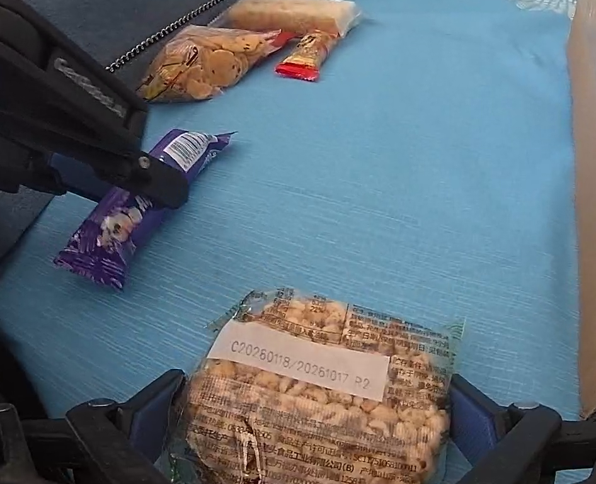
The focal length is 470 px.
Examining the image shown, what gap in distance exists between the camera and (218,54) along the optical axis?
0.304 meters

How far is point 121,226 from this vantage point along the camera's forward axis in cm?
19.8

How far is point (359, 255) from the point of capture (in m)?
0.209

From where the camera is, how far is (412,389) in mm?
110

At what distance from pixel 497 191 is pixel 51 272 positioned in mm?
235

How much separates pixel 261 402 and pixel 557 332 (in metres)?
0.135

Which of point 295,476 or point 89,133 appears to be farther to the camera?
point 89,133

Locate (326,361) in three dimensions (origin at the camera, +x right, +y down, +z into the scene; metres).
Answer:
(0.007, 0.029, 0.113)

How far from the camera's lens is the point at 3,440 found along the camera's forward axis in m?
0.068

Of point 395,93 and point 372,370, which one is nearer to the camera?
point 372,370

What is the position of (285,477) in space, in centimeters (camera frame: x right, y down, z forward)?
(-0.3, 5.2, 9.6)

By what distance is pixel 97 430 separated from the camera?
0.077m

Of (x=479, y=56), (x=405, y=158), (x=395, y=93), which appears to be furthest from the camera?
(x=479, y=56)

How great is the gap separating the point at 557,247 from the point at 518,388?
0.263 ft

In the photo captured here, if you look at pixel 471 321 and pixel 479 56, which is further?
pixel 479 56

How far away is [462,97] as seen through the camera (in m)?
0.292

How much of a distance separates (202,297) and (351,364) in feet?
0.340

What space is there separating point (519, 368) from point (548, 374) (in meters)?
0.013

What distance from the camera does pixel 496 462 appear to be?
6.7 cm

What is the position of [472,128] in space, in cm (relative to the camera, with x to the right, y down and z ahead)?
(10.5, -7.0, 26.8)

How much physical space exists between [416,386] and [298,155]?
175mm

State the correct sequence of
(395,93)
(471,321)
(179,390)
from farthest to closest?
(395,93)
(471,321)
(179,390)

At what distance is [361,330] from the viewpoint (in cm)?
12.4
